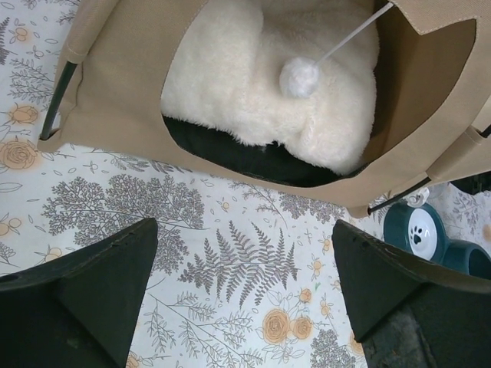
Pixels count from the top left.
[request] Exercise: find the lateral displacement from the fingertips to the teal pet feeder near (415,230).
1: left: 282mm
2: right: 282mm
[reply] 2: right: 282mm
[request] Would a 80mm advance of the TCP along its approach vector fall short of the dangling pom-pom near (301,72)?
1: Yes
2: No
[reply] 1: Yes
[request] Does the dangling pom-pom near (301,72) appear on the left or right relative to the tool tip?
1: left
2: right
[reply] 2: right
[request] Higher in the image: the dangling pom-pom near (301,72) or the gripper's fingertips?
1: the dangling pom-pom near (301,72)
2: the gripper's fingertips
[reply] 1: the dangling pom-pom near (301,72)
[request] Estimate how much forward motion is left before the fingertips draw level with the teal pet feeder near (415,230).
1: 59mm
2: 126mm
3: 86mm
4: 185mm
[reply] 4: 185mm
